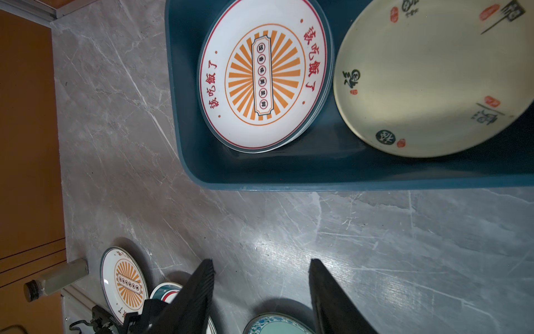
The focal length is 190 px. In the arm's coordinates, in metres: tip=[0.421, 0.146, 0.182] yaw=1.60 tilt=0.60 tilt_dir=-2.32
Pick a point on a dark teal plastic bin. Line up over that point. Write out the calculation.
Dark teal plastic bin: pixel (327, 160)
Where the gripper would land: (314, 195)
Gap right in the image ≈ 0.016 m
Gap up in the image ≈ 0.044 m
Image right, in the arm's axes = (cos(yaw), sin(yaw)) = (cos(1.60), sin(1.60)) = (-0.029, 1.000)
Image up, in the arm's axes = (-sin(yaw), cos(yaw)) = (-1.000, -0.029)
Move = gap right × image right + gap up × image up = 0.016 × (-0.029, 1.000) + 0.044 × (-1.000, -0.029) = (-0.044, 0.015) m
Goal = tip + move = (0.421, 0.146) + (-0.044, 0.015) = (0.377, 0.161) m
Distance to move = √((-0.044)² + 0.015²) = 0.046 m
Already lined up (within 0.02 m)? 0.046 ≥ 0.02, so no
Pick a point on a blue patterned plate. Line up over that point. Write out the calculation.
Blue patterned plate: pixel (269, 323)
Where the gripper would land: (314, 195)
Gap right in the image ≈ -0.062 m
Gap up in the image ≈ -0.190 m
Image right, in the arm's axes = (cos(yaw), sin(yaw)) = (cos(1.60), sin(1.60)) = (-0.029, 1.000)
Image up, in the arm's axes = (-sin(yaw), cos(yaw)) = (-1.000, -0.029)
Move = gap right × image right + gap up × image up = -0.062 × (-0.029, 1.000) + (-0.190) × (-1.000, -0.029) = (0.192, -0.056) m
Goal = tip + move = (0.421, 0.146) + (0.192, -0.056) = (0.613, 0.090) m
Distance to move = √(0.192² + (-0.056)²) = 0.200 m
Already lined up (within 0.02 m)? 0.200 ≥ 0.02, so no
